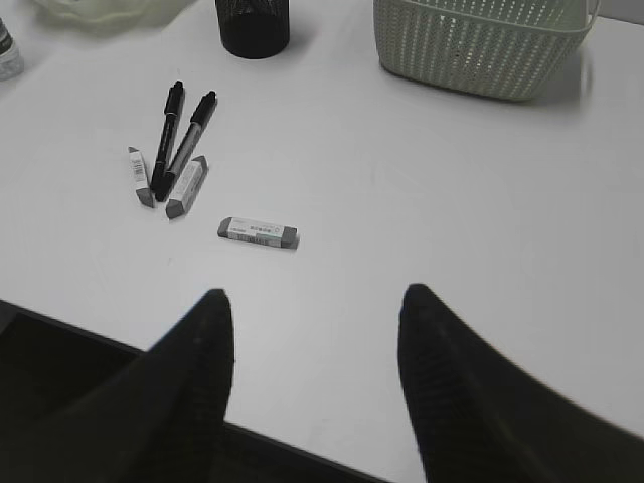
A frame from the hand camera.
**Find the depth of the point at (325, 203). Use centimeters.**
Approx. 40.9 cm.

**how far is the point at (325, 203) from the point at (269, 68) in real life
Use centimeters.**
Approx. 18.2 cm.

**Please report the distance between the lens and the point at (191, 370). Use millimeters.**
Approx. 85 mm.

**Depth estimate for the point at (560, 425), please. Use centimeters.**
Approx. 6.7 cm.

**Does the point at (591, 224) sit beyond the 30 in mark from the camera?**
No.

